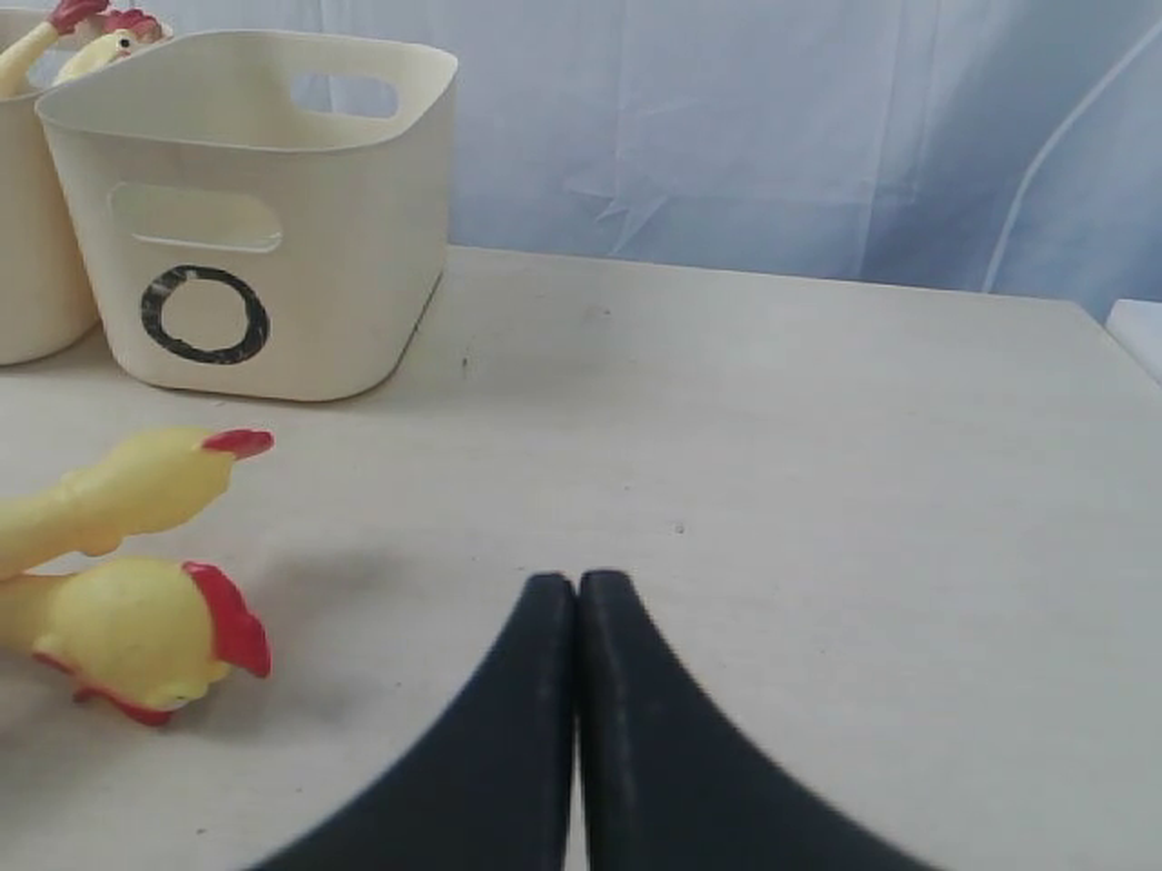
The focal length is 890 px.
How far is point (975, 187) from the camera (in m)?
0.753
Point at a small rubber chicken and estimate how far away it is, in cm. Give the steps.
Location: (142, 630)
Opposite edges: (134, 717), (136, 436)
Size in the image = √((136 − 134)² + (717 − 436)²) = 281 px
Real size ≈ 9.9 cm
Depth = focal length × real size / size in the image = 890 × 9.9 / 281 = 31.4 cm
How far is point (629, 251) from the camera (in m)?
0.814
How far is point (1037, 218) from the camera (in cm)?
76.4
